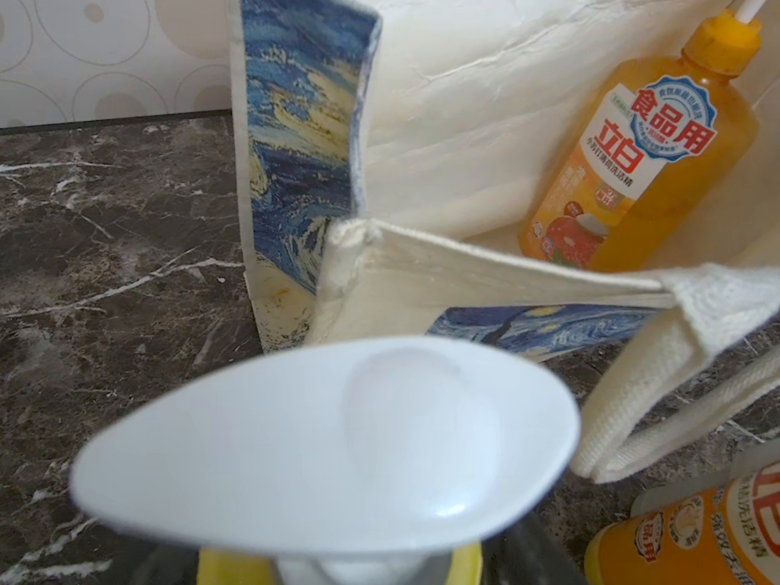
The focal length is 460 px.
(1) If the yellow dish soap bottle near 667,133 were pushed to the right in the image, would it end up nearer the photo's centre?
A: yes
B: no
Solution: B: no
(2) If I draw an arrow from the gripper to the yellow dish soap bottle near 667,133, does it point right or left?
A: right
B: left
Solution: A: right
(3) Quick one, camera's view: which side of the yellow cap near 722,47 is closer to the gripper, left or right?
A: right
B: left
Solution: B: left
